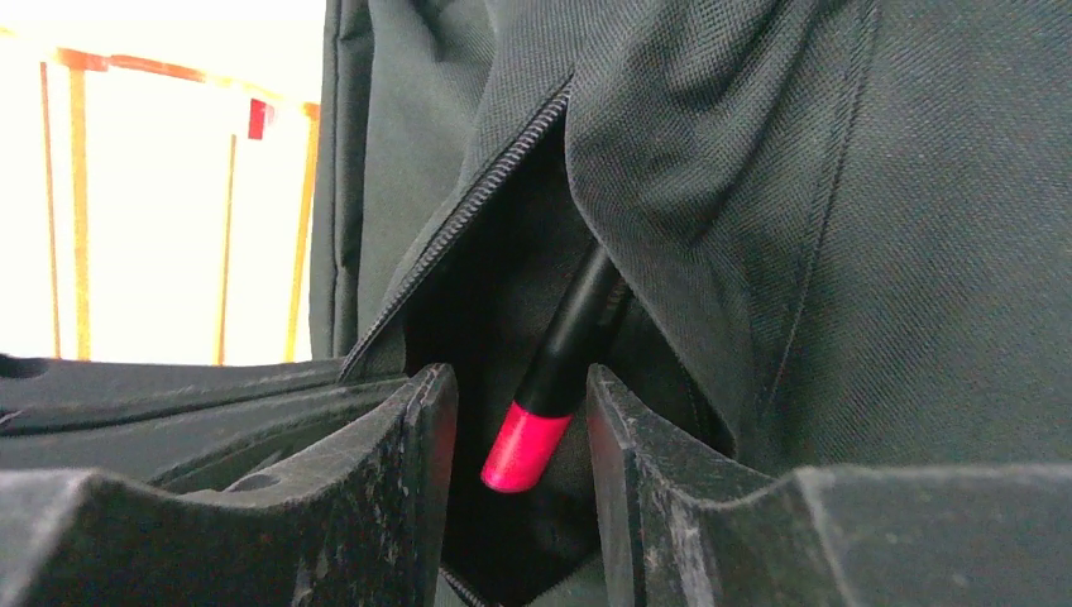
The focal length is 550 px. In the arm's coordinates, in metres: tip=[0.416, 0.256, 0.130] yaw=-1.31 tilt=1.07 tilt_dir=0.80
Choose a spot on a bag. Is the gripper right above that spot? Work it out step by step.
Bag: at (802, 154)
Where the gripper would land: (554, 370)
Error right in the image ≈ 0.060 m
Error up in the image ≈ 0.055 m
Image right, in the arm's axes = (cos(yaw), sin(yaw)) = (cos(-1.31), sin(-1.31)) = (0.258, -0.966)
Image up, in the arm's axes = (-sin(yaw), cos(yaw)) = (0.966, 0.258)
Move = error right * image right + error up * image up = 0.060 * (0.258, -0.966) + 0.055 * (0.966, 0.258) = (0.069, -0.044) m
New position = tip + move = (0.416, 0.256) + (0.069, -0.044) = (0.485, 0.212) m
Distance to move = sqrt(0.069^2 + (-0.044)^2) = 0.082 m
Lined up (within 0.02 m)? 0.082 >= 0.02, so no
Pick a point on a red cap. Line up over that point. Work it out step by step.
Red cap: at (530, 435)
Where the gripper would land: (554, 370)
Error right in the image ≈ -0.007 m
Error up in the image ≈ -0.020 m
Image right, in the arm's axes = (cos(yaw), sin(yaw)) = (cos(-1.31), sin(-1.31)) = (0.258, -0.966)
Image up, in the arm's axes = (-sin(yaw), cos(yaw)) = (0.966, 0.258)
Move = error right * image right + error up * image up = -0.007 * (0.258, -0.966) + (-0.020) * (0.966, 0.258) = (-0.021, 0.002) m
New position = tip + move = (0.416, 0.256) + (-0.021, 0.002) = (0.395, 0.258) m
Distance to move = sqrt((-0.021)^2 + 0.002^2) = 0.021 m
Lined up already (within 0.02 m)? 0.021 >= 0.02, so no
